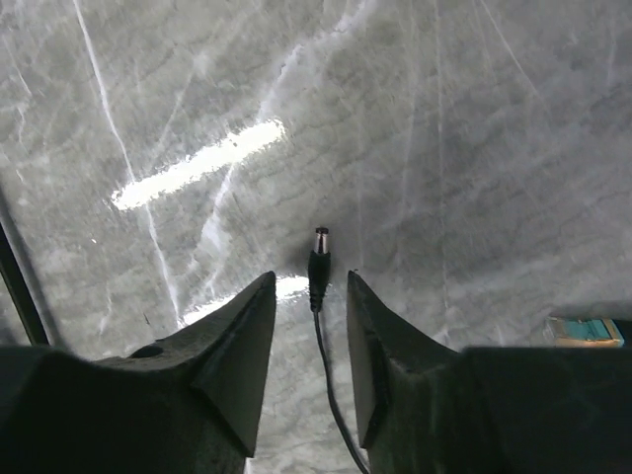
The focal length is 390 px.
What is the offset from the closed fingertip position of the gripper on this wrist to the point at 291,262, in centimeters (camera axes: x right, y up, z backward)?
(-0.8, 0.7, -1.2)

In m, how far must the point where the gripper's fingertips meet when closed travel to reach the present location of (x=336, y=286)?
0.017

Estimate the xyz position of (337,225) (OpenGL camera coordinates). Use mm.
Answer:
(5, 4, -153)

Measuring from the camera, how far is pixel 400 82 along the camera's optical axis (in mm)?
133

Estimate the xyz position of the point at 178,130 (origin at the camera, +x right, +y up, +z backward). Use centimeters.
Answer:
(-5.6, 4.0, -14.8)

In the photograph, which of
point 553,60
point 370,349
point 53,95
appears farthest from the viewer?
point 53,95

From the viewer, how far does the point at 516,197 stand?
0.141 meters

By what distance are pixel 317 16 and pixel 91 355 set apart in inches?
7.33

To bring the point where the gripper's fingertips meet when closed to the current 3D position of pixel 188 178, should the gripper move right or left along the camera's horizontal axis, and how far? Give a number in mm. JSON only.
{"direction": "left", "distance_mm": 49}

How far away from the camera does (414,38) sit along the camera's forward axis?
12.8 cm

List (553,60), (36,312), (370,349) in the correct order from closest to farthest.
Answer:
(370,349) → (553,60) → (36,312)

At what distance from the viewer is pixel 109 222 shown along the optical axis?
0.165 m

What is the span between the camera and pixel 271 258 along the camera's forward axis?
162 mm

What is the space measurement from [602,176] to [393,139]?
0.245 ft

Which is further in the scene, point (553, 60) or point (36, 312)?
point (36, 312)

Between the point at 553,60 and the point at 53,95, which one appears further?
the point at 53,95

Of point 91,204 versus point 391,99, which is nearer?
point 391,99

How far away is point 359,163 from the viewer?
0.144 metres

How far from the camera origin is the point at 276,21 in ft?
0.430

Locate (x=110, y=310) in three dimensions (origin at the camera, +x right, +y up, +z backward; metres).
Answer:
(-0.100, -0.036, -0.181)

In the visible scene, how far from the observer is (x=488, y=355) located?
3.4 cm

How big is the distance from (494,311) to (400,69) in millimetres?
101

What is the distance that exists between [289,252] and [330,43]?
79 mm

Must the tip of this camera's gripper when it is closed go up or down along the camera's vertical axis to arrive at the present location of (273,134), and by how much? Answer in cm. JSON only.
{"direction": "up", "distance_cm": 5.6}

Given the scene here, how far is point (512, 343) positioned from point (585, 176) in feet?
0.239

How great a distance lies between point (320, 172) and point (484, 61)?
67mm

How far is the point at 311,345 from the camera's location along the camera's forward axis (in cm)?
17.4
